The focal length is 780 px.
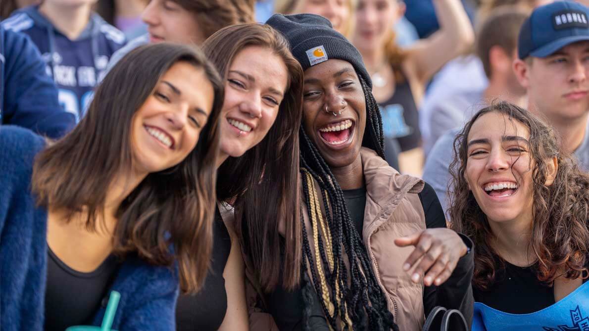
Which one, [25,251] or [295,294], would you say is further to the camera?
[295,294]

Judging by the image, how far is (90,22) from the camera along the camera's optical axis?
15.9 ft

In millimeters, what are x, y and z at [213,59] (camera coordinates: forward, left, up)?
(2859, 298, 388)

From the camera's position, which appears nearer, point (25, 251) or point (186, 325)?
point (25, 251)

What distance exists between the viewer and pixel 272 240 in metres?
2.94

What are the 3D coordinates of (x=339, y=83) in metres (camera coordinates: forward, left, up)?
(3.14, -0.18, 0.33)

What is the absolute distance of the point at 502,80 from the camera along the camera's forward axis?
5367 mm

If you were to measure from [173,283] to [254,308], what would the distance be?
1.76 feet

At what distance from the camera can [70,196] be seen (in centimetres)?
228

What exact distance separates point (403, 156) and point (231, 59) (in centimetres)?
282

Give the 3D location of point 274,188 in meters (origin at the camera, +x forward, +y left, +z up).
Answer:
(2.98, 0.08, -0.09)

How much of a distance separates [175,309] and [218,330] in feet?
0.79

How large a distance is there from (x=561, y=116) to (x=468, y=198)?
3.61ft

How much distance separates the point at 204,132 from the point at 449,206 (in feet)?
4.89

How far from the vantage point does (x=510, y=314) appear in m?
3.10

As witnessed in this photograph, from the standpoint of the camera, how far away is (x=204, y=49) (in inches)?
114

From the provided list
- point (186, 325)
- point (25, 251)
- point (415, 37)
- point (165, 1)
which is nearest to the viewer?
point (25, 251)

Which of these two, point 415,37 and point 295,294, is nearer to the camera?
point 295,294

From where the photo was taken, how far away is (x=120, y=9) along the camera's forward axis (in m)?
5.96

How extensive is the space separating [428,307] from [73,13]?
289cm

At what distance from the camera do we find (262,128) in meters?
2.91

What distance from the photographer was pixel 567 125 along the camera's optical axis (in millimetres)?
4191

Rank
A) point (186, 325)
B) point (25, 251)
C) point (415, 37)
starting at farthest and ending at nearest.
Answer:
point (415, 37)
point (186, 325)
point (25, 251)
